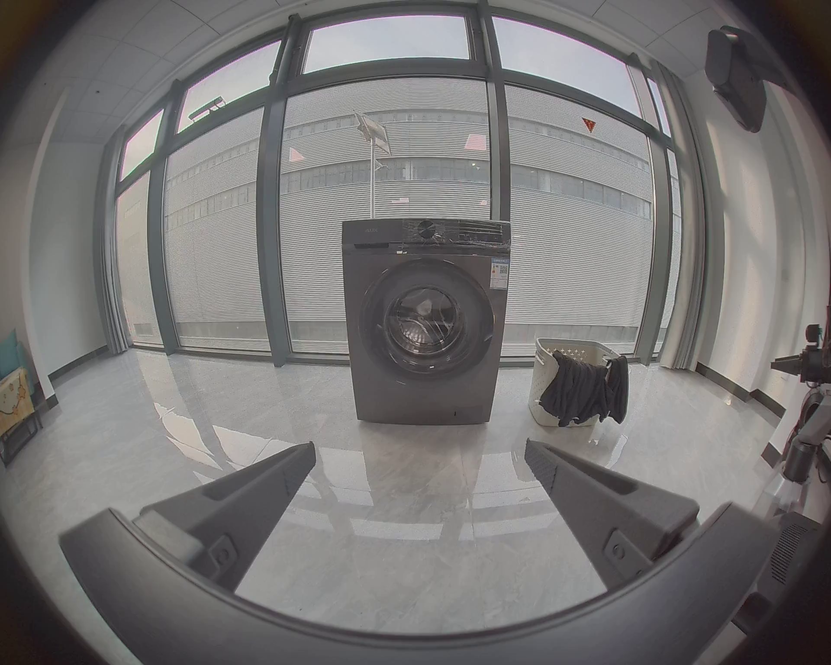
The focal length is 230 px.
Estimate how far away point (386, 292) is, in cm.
77.2
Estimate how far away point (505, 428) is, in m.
0.909
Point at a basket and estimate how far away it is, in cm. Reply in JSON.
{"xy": [587, 352], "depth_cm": 96.8}
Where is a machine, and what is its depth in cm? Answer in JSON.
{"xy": [425, 285], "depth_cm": 75.9}
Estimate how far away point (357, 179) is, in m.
1.212
